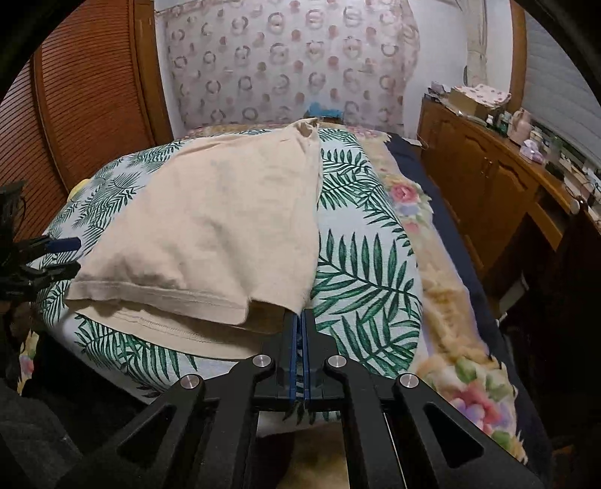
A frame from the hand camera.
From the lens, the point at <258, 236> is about 14.4 centimeters away.
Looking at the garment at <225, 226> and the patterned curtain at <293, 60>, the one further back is the patterned curtain.
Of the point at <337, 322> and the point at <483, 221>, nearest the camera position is the point at <337, 322>.
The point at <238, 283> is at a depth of 12.1 centimeters.
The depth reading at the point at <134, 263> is 12.3 centimeters.
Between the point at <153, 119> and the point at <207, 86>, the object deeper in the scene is the point at <207, 86>.
